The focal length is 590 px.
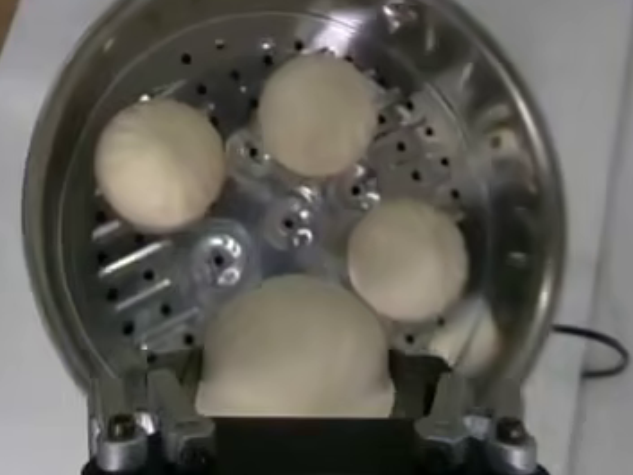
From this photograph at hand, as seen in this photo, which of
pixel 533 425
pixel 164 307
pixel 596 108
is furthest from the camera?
pixel 596 108

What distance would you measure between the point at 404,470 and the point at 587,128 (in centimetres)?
55.8

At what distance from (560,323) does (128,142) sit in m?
0.446

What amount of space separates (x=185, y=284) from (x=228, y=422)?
205 millimetres

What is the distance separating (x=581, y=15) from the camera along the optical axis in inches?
24.91

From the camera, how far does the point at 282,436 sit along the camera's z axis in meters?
0.156

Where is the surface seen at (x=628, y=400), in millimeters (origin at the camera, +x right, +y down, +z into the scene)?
(295, 155, 586)

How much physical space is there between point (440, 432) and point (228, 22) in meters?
0.308

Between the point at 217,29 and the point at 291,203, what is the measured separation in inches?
4.88

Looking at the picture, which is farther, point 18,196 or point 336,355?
point 18,196

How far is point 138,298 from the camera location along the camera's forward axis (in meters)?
0.348

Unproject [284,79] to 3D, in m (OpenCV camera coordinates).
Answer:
(-0.020, -0.095, 0.353)

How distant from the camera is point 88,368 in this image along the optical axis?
28.6cm

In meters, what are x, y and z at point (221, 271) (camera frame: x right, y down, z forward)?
(-0.060, 0.021, 0.363)

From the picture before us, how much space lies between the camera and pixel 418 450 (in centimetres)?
15.2

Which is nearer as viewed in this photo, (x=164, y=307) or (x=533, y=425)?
(x=164, y=307)

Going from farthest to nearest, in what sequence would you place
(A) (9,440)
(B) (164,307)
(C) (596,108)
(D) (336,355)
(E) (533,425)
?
1. (C) (596,108)
2. (E) (533,425)
3. (A) (9,440)
4. (B) (164,307)
5. (D) (336,355)

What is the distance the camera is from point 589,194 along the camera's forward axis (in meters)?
0.607

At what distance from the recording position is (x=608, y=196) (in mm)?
611

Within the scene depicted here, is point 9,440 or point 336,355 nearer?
point 336,355

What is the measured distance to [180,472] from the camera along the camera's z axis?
5.48 inches

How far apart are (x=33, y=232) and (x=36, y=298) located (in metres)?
0.033

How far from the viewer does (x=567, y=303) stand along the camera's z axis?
1.914 feet
